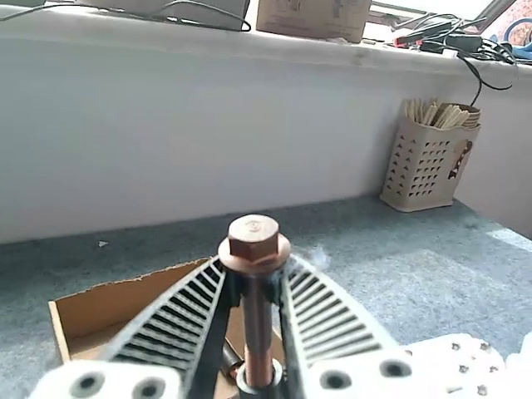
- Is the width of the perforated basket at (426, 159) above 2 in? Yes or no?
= Yes
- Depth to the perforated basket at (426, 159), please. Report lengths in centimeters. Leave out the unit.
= 63.7
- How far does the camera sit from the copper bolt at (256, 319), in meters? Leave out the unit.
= 0.125
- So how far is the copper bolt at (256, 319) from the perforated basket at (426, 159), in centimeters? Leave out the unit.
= 59.0
